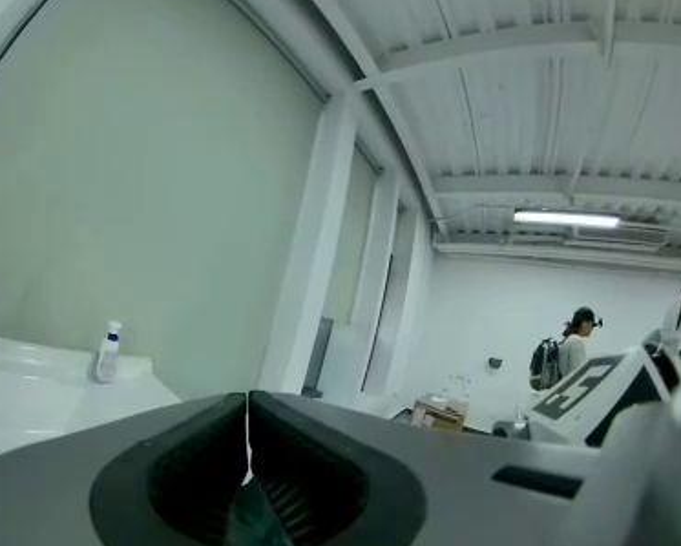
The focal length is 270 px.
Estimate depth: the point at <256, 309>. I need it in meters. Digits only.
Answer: 1.30
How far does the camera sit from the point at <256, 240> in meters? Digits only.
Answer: 1.25
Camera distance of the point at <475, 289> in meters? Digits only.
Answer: 4.02
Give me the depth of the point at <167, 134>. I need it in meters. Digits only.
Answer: 0.78
